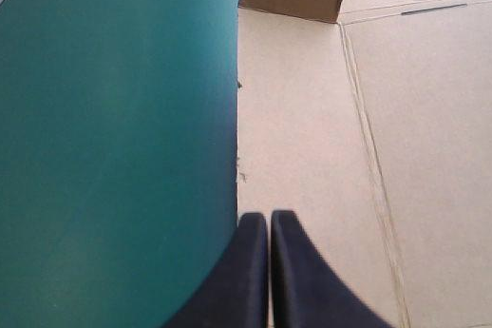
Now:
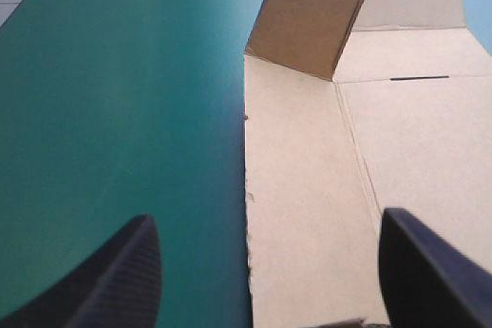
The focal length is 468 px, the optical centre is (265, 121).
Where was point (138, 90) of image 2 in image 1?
[131, 78]
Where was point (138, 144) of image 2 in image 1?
[131, 131]
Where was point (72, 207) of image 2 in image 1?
[64, 194]
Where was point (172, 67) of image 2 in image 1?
[166, 54]
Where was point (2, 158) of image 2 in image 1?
out of view
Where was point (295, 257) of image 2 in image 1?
hidden
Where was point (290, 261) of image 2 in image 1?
hidden
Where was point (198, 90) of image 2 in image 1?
[193, 78]
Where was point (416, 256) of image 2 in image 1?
on the gripper
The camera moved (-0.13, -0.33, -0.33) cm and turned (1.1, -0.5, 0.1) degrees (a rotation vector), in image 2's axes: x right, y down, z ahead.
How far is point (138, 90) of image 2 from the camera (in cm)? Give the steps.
Same point in image 1: (131, 78)
Lens distortion: small
Without the rotation = (131, 78) rotated by (-1.1, 0.5, -0.1) degrees = (136, 87)
Shift in y = 87 − 90 = -3 px, too small to triangulate
Depth ≈ 47.1 cm
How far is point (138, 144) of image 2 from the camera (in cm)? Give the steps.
Same point in image 1: (131, 131)
Lens distortion: small
Without the rotation = (131, 131) rotated by (-1.1, 0.5, -0.1) degrees = (135, 140)
Shift in y = 140 − 144 = -4 px, too small to triangulate
Depth ≈ 41.1 cm
